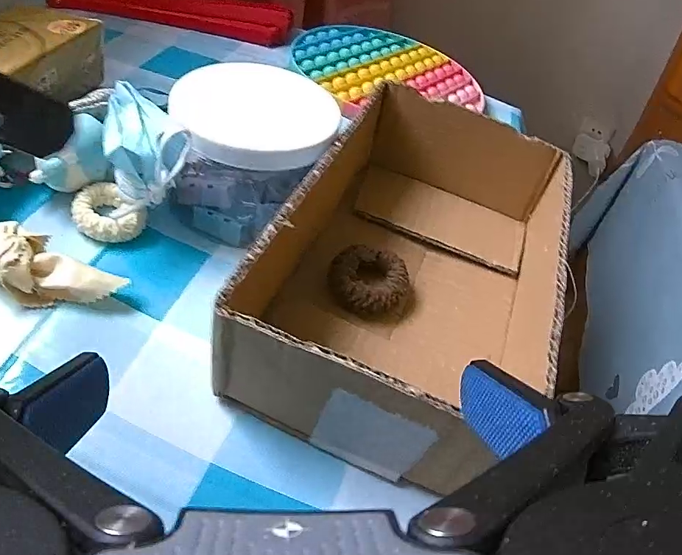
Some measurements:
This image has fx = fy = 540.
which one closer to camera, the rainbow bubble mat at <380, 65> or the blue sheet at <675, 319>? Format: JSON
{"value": "rainbow bubble mat"}
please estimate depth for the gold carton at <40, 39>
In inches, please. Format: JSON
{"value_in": 12.6}
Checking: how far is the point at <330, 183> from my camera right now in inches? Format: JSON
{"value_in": 11.9}
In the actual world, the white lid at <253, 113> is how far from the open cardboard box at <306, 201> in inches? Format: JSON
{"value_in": 2.5}
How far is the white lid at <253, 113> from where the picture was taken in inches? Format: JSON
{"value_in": 11.4}
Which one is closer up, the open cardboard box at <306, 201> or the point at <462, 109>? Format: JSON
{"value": "open cardboard box at <306, 201>"}
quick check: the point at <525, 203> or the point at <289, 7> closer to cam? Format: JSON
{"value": "point at <525, 203>"}
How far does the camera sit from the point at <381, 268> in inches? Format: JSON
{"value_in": 12.3}
